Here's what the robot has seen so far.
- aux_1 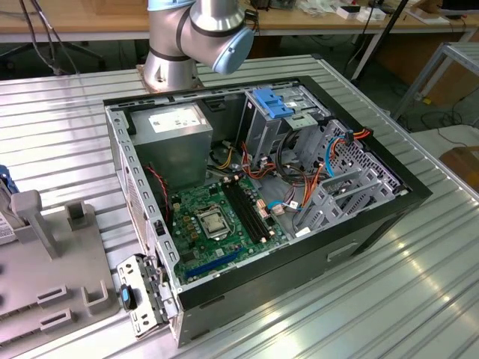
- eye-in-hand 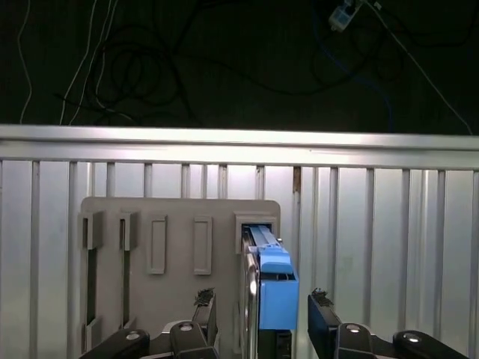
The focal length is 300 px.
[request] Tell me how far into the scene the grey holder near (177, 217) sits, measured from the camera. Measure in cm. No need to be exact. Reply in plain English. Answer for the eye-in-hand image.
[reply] Maybe 30 cm.
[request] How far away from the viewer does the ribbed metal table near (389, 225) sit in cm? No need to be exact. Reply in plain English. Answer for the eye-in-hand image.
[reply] Looks like 32 cm.
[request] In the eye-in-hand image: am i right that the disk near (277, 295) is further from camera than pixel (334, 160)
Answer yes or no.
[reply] no
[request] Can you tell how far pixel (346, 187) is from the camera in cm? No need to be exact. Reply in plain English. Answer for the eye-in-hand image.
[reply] The camera is 32 cm from pixel (346, 187).
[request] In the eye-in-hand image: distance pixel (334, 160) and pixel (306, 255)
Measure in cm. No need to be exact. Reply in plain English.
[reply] About 11 cm.
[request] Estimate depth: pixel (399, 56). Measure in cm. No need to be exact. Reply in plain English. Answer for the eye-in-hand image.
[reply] Somewhere near 113 cm.
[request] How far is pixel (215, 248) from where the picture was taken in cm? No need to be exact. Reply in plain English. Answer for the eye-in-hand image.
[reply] Approximately 30 cm.
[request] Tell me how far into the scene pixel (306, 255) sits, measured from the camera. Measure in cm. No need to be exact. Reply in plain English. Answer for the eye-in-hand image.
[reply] Around 32 cm.
